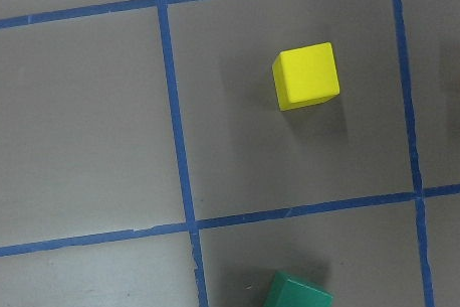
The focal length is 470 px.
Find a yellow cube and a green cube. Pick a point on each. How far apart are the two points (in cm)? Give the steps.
Yellow cube: pixel (305, 74), depth: about 43.8 cm
Green cube: pixel (298, 305), depth: about 44.5 cm
Offset in the image plane: about 21.8 cm
Depth offset = 44.5 - 43.8 = 0.7 cm
Total distance = sqrt(offset in the image plane^2 + depth offset^2) = sqrt(21.8^2 + 0.7^2) = 21.8 cm
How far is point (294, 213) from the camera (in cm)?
49.2
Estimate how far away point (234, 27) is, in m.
0.49
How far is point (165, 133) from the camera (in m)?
0.49
